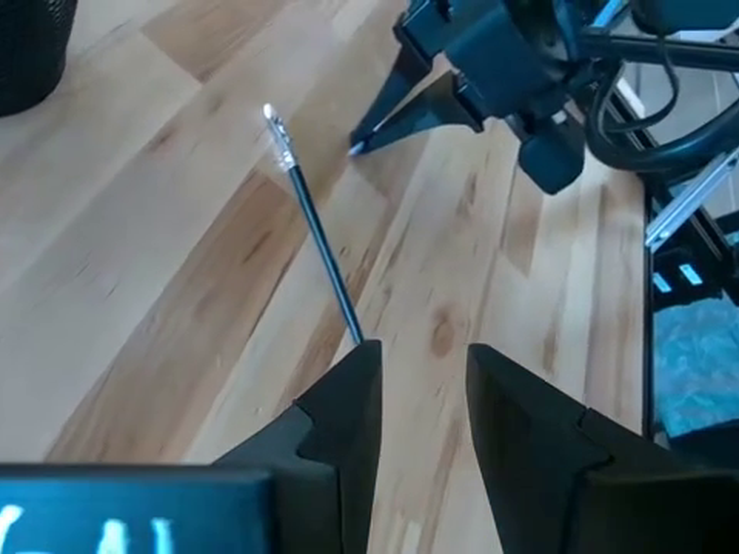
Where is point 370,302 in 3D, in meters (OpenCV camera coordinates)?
(0.001, 0.015, 0.285)

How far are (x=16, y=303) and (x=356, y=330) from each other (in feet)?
0.492

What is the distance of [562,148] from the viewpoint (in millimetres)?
282

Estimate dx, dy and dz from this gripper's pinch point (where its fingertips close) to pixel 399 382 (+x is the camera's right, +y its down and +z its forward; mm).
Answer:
(3, 39, 173)

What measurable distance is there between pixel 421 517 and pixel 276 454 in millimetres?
233

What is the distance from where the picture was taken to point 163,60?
0.249 m

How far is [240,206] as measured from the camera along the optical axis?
0.252 meters

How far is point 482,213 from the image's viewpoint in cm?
38.3

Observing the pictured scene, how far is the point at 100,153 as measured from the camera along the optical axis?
0.217m

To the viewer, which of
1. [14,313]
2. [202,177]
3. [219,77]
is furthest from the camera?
[219,77]

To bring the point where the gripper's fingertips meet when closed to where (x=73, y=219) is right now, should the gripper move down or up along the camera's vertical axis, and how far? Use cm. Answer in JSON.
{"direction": "up", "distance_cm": 4.3}

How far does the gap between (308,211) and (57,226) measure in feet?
0.388

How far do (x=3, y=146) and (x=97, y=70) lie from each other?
0.057 m

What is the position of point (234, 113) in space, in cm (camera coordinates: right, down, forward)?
(-7.1, -8.6, 26.6)

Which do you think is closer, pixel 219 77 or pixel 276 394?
pixel 276 394

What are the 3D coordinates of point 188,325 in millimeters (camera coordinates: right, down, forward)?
(-78, 21, 218)

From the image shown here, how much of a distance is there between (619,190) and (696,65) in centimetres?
14.7

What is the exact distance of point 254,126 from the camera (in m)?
0.273

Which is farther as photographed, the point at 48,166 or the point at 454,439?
the point at 454,439

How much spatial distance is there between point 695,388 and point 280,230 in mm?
2378

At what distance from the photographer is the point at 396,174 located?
1.094ft

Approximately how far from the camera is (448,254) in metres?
0.342

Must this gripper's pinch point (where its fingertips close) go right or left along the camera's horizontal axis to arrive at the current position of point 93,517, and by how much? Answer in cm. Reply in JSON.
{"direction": "left", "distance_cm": 3.4}

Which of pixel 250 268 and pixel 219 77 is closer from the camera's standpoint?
pixel 250 268

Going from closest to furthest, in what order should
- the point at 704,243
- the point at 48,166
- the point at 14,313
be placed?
the point at 14,313 < the point at 48,166 < the point at 704,243

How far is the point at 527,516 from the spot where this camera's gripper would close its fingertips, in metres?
0.040

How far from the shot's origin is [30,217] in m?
0.193
